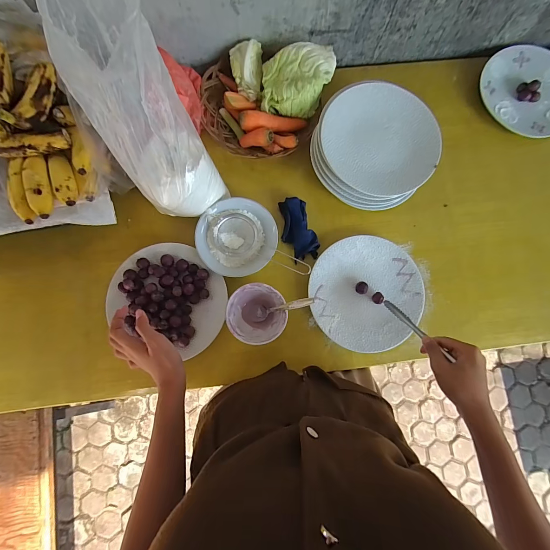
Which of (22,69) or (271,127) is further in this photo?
(271,127)

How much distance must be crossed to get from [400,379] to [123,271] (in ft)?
4.02

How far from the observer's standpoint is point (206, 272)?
50.9 centimetres

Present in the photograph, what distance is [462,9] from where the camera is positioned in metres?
0.54

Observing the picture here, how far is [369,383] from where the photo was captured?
0.52 meters

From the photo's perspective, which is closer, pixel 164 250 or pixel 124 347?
pixel 124 347

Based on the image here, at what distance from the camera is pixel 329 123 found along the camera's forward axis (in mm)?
495

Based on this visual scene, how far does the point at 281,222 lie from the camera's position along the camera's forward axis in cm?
54.8

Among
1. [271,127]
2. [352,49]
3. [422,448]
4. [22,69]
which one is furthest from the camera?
[422,448]

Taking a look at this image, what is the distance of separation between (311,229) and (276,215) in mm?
71

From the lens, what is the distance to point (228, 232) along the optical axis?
53.4 centimetres

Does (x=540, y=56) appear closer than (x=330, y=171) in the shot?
No

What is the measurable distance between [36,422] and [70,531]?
811mm

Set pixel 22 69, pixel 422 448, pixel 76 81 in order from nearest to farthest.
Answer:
pixel 76 81 < pixel 22 69 < pixel 422 448

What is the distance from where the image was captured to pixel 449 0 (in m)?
0.52

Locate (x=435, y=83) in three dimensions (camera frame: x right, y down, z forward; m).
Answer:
(0.338, -0.402, 0.616)

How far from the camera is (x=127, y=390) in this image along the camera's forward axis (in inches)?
20.23

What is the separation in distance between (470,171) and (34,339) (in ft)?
2.88

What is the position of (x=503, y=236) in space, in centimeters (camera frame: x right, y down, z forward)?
(44.1, -7.4, 56.7)

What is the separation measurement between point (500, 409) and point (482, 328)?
3.737 ft

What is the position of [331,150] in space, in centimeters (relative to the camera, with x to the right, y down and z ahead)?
(9.5, -20.8, 49.1)

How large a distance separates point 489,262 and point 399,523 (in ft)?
1.74

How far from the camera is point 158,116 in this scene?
35.8 centimetres
